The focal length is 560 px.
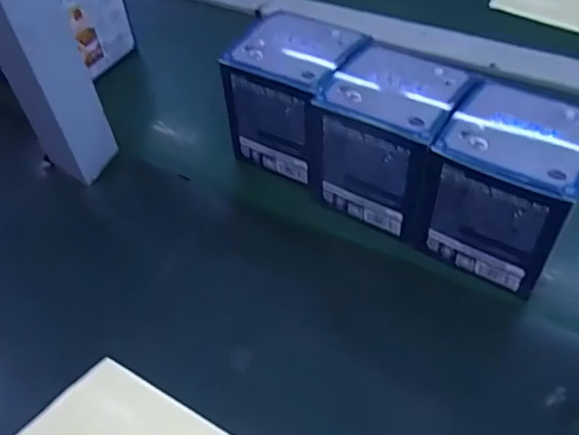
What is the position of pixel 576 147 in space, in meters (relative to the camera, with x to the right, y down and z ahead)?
(0.156, -0.038, 0.307)

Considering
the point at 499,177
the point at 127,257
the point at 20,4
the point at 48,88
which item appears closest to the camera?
the point at 499,177

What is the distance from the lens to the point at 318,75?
0.370m

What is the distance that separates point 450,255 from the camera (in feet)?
1.206

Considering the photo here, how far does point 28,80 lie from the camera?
1.241 ft

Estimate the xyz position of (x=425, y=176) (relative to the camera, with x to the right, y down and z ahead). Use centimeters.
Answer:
(8.2, -2.4, 33.9)

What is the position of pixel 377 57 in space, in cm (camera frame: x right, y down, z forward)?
(6.0, -10.9, 38.2)

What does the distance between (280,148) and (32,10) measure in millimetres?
186

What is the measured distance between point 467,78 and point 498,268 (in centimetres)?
12.2

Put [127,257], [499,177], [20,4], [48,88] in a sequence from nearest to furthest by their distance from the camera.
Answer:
[499,177], [20,4], [48,88], [127,257]

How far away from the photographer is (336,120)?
356mm

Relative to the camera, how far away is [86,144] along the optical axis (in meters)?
0.426

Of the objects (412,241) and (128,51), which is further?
(128,51)

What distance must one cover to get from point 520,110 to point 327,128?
0.382 ft

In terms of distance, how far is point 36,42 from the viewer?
360 millimetres

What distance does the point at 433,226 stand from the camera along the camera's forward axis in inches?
14.09

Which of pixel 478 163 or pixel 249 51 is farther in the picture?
pixel 249 51

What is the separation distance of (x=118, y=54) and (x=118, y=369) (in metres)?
0.344

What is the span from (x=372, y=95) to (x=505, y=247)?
0.122 metres

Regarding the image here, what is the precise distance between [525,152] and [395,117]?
76mm

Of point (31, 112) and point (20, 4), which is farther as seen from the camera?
point (31, 112)

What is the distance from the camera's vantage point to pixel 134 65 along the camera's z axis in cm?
57.7

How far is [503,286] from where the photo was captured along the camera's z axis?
0.359m
